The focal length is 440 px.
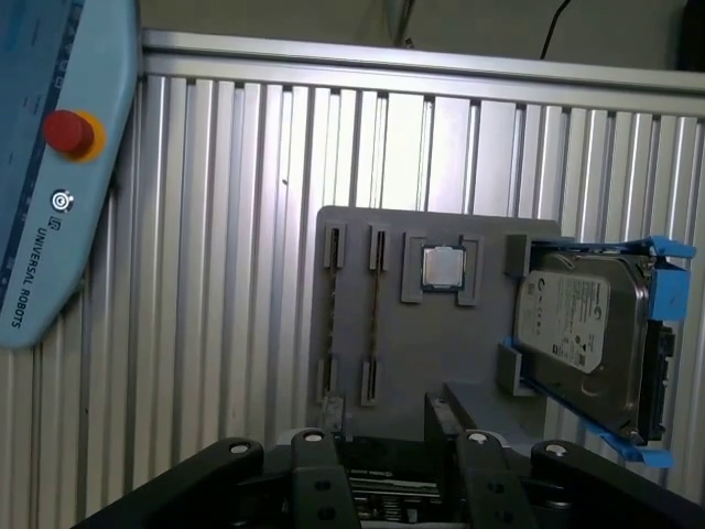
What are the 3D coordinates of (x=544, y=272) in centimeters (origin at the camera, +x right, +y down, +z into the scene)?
(14.1, 0.3, 31.8)

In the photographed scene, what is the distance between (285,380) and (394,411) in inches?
3.80

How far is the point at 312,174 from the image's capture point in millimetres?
364

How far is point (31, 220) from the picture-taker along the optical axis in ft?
1.056

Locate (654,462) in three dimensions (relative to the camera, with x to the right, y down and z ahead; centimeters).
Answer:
(15.1, 9.7, 21.6)

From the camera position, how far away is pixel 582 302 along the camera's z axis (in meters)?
0.271

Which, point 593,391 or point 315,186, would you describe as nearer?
point 593,391

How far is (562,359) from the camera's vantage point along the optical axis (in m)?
0.290

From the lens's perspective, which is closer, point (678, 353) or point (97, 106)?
point (97, 106)

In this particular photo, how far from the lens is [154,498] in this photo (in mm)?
83

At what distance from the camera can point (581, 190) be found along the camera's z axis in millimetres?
372

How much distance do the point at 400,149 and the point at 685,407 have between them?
0.341 m

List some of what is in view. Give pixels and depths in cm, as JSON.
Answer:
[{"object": "ribbed aluminium worktop", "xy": [220, 276], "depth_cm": 36.5}, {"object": "ram", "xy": [372, 320], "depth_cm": 36.3}, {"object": "silver hard drive", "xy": [583, 331], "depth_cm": 26.9}, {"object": "flat grey plastic tray", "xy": [440, 352], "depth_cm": 36.8}, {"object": "small square silver processor chip", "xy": [442, 267], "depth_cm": 35.3}, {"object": "pale blue pendant", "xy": [56, 164], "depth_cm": 31.8}]

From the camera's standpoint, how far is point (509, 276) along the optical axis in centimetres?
36.3

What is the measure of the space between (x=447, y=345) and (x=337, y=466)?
289 mm

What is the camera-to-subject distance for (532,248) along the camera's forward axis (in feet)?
1.113

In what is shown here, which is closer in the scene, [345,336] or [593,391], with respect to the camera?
[593,391]

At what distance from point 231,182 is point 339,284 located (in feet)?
0.407
